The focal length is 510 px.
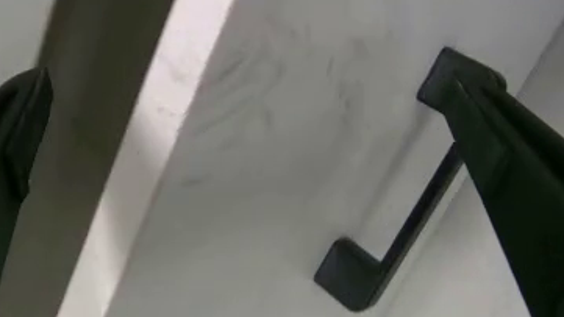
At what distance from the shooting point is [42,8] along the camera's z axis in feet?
0.36

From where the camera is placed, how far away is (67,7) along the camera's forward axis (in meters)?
0.12

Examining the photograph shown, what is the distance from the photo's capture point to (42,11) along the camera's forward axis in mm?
112

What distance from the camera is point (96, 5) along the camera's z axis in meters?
0.12

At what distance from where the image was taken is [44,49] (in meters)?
0.12

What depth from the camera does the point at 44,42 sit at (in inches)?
4.58

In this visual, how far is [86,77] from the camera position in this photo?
0.428 feet
